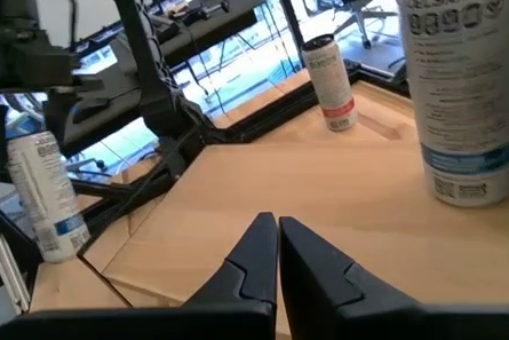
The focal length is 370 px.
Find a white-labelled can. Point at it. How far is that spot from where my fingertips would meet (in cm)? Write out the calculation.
Where the fingertips would meet: at (285, 227), depth ≈ 10.9 cm
White-labelled can: at (38, 172), depth ≈ 42.4 cm
Ahead = object depth - fingertip depth = 42.4 - 10.9 = 31.5 cm
Right of the fingertips ≈ -25.4 cm
Down from the fingertips ≈ -0.9 cm
Distance = √(ahead² + right² + down²) = √(31.5² + (-25.4)² + (-0.9)²) = 40.5 cm
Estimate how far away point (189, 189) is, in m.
0.41
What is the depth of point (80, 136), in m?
1.01
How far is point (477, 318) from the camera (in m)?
0.04
